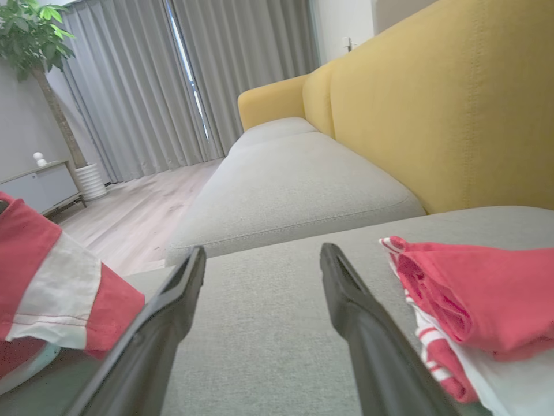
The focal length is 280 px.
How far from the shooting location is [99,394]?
0.169ft

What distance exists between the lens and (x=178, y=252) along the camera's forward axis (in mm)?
576

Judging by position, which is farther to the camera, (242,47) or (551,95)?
(242,47)

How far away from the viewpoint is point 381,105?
2.603ft

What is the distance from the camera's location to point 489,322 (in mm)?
169

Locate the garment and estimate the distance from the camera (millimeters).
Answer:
(21, 271), 165 millimeters

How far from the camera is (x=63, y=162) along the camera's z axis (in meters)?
2.581

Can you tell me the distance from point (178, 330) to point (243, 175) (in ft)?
2.680

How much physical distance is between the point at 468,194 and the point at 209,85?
342.9 centimetres

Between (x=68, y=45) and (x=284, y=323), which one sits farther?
(x=68, y=45)

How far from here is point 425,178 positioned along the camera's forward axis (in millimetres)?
599

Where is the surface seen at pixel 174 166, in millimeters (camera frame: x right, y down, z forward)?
(-1355, -550, 3741)

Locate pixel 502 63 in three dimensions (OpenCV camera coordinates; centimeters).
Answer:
(32.9, -21.0, 43.8)

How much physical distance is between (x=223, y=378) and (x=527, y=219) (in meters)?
0.405

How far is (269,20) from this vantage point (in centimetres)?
322.9

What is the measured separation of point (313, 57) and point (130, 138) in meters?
2.429

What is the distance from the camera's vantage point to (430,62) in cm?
53.6

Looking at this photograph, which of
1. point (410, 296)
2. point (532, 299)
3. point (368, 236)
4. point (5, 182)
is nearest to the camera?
point (532, 299)
